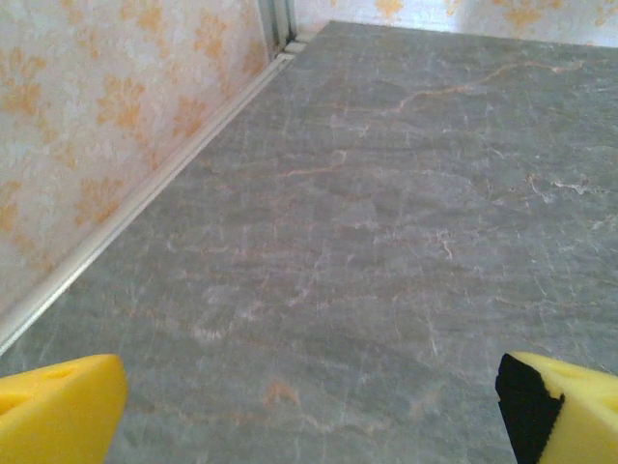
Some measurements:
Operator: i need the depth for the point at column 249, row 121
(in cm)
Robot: Its depth is about 36.5 cm.
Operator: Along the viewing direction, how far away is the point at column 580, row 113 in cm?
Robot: The camera is 31.8 cm from the point at column 580, row 113.
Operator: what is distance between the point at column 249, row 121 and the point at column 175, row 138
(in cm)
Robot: 10.8 cm
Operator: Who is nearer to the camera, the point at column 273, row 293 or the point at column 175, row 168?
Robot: Looks like the point at column 273, row 293.
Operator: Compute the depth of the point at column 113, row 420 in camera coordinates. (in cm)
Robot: Close to 9.0 cm.
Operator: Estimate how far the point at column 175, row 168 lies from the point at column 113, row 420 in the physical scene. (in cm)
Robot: Around 28.5 cm, point to point.
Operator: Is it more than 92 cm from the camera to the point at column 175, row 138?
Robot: no
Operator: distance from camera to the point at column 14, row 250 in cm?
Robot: 30.3 cm from the camera.
